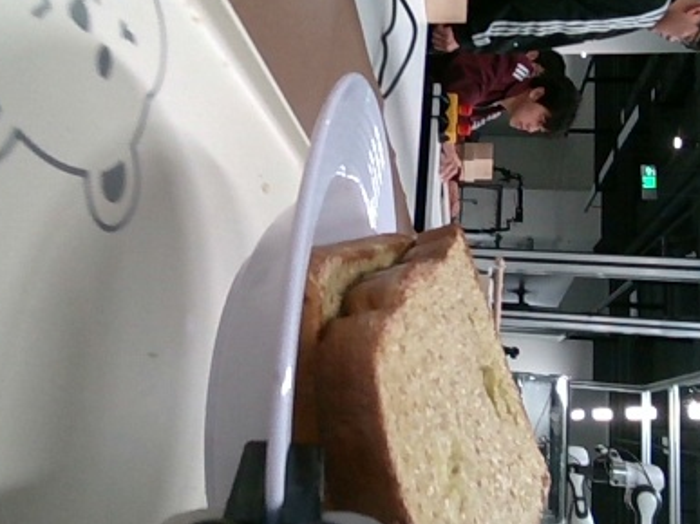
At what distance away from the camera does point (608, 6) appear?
5.527 ft

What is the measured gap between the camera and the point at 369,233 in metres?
0.28

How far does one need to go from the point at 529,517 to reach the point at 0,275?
0.562 ft

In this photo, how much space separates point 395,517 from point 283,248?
71 millimetres

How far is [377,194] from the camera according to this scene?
0.943ft

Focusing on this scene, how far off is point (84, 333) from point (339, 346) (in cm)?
9.5

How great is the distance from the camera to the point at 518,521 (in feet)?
0.70

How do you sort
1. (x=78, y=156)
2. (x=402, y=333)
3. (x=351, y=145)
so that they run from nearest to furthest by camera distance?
(x=402, y=333)
(x=78, y=156)
(x=351, y=145)

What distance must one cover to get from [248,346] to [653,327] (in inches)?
80.38

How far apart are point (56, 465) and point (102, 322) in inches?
1.83

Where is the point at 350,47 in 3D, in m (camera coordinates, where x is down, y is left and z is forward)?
(-0.200, 0.000, 0.648)

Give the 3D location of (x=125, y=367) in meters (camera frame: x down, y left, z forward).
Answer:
(0.037, 0.079, 0.246)

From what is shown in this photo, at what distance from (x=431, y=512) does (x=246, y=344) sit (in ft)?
0.19

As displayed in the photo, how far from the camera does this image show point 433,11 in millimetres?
1619

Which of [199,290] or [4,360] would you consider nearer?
[4,360]

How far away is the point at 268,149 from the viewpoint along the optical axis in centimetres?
39.9

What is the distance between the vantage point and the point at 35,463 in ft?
0.64

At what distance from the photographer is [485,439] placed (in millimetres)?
208

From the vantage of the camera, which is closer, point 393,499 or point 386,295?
point 393,499

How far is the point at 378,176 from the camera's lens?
28.6cm

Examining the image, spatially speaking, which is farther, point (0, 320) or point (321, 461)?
point (0, 320)

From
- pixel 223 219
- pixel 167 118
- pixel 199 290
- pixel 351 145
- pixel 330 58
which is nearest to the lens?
pixel 351 145

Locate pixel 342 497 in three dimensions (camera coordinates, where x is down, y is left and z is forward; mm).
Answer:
(54, 2, 163)
